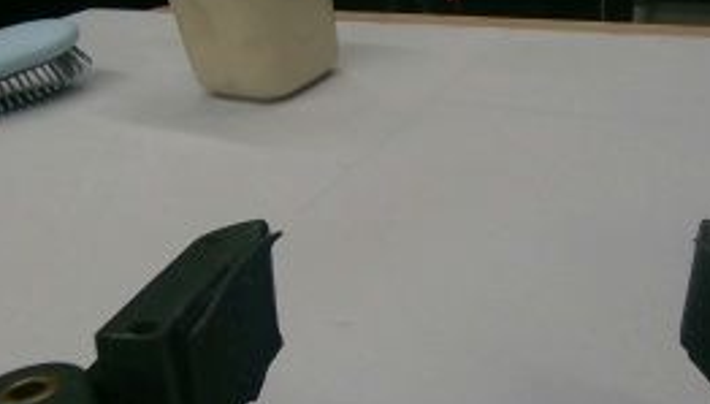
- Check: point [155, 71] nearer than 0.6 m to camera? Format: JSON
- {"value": true}
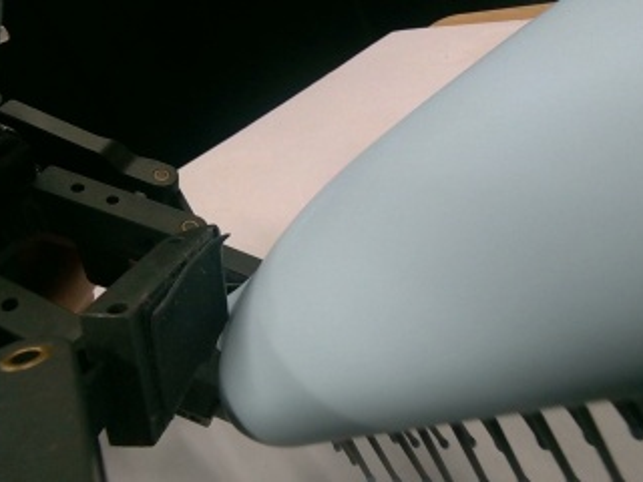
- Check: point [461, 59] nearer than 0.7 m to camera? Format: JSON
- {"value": true}
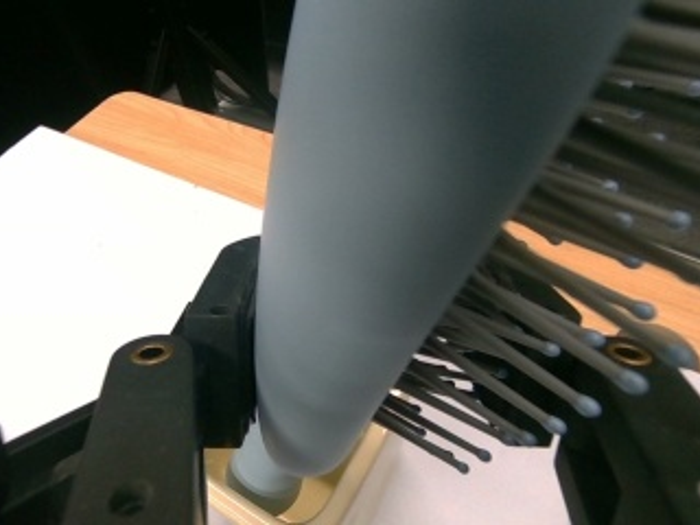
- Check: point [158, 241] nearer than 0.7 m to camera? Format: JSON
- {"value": true}
